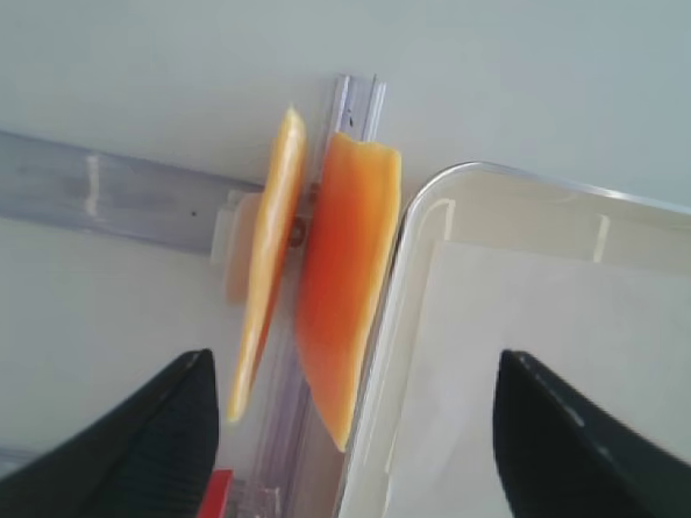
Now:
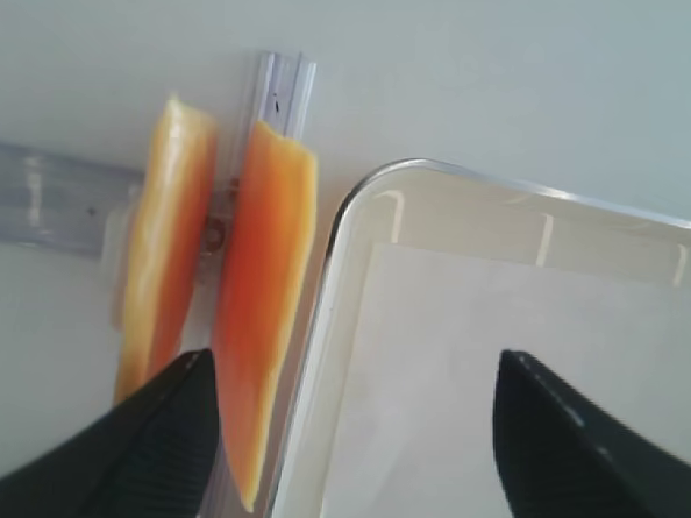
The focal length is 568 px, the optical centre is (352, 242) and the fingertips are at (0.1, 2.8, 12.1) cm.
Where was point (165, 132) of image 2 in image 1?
[286, 132]
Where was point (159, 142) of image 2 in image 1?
[281, 141]
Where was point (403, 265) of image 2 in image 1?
[461, 261]
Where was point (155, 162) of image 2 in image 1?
[276, 157]
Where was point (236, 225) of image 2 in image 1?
[317, 222]
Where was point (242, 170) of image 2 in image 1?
[321, 175]
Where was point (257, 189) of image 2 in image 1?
[338, 188]
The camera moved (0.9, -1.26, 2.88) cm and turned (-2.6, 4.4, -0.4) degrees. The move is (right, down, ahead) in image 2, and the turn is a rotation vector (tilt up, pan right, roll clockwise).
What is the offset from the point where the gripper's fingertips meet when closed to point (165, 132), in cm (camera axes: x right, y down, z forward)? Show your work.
Same point in image 1: (286, 132)
Lens distortion: small
Corrected for the turn = (286, 132) rotated by (2.6, -4.4, 0.4) degrees = (241, 103)
Shift in x = 241 − 165 = 76 px
Pixels from centre = 241 − 352 = -111 px
Depth = (focal length × move right − pixels from centre × move ahead) ÷ shift = (568 × 0.9 − (-111) × 2.88) ÷ 76 = (511.2 − (-319.68)) ÷ 76 = 830.88 ÷ 76 = 10.9 cm
Right of the camera = (x − centre x) × depth ÷ focal length = (165 − 352) × 10.9 ÷ 568 = -3.6 cm
Down from the camera = (y − centre y) × depth ÷ focal length = (132 − 242) × 10.9 ÷ 568 = -2.1 cm
Offset = (right, down, depth) − fingertips = (-3.6, -2.1, 10.9) − (0.1, 2.8, 12.1) = (-3.7, -4.9, -1.2) cm
Between the fingers? no
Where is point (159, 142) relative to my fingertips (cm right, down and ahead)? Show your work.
Same point in image 1: (281, 141)
Lens distortion: small
Corrected for the turn = (281, 141) rotated by (2.6, -4.4, 0.4) degrees = (236, 112)
Shift in x = 236 − 159 = 77 px
Pixels from centre = 236 − 352 = -116 px
Depth = (focal length × move right − pixels from centre × move ahead) ÷ shift = (568 × 0.9 − (-116) × 2.88) ÷ 77 = (511.2 − (-334.08)) ÷ 77 = 845.28 ÷ 77 = 11.0 cm
Right of the camera = (x − centre x) × depth ÷ focal length = (159 − 352) × 11.0 ÷ 568 = -3.7 cm
Down from the camera = (y − centre y) × depth ÷ focal length = (142 − 242) × 11.0 ÷ 568 = -1.9 cm
Offset = (right, down, depth) − fingertips = (-3.7, -1.9, 11.0) − (0.1, 2.8, 12.1) = (-3.8, -4.7, -1.1) cm
Between the fingers? no
